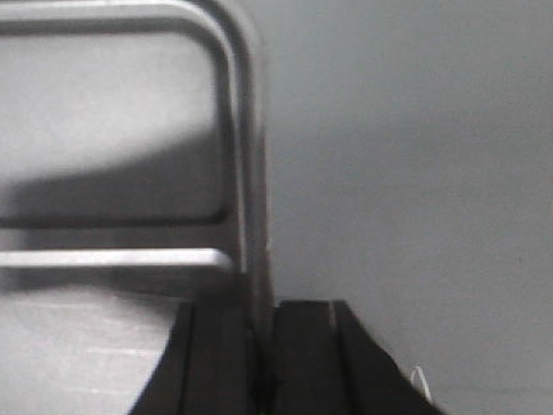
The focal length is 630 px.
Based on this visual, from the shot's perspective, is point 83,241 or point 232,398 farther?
point 83,241

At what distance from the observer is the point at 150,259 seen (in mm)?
150

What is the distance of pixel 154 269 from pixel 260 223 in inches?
1.12

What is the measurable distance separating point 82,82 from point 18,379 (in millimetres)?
79

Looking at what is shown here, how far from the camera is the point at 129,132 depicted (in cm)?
13.2

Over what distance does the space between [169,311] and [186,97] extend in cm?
5.3

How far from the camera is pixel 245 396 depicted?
0.291 feet

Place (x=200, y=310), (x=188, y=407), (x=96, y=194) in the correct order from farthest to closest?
(x=96, y=194), (x=200, y=310), (x=188, y=407)

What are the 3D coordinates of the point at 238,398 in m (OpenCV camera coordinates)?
(-0.005, 0.026, 0.088)

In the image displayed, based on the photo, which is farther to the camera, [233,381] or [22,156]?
[22,156]

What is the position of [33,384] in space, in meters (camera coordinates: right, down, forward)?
(-0.061, 0.044, 0.161)

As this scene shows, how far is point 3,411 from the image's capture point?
0.534 ft

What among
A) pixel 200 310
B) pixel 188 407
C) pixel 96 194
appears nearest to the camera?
pixel 188 407

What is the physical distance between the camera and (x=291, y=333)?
0.348 ft

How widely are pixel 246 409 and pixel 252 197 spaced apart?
0.208 feet

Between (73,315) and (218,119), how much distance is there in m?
0.062

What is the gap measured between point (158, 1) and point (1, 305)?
84mm

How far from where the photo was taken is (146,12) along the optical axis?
0.123 m

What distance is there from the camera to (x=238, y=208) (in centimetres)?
14.8

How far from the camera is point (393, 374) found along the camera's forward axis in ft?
0.296

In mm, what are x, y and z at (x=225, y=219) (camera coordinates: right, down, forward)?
(-12, 3, 148)

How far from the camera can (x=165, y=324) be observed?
153 mm

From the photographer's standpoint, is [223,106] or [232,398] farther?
[223,106]
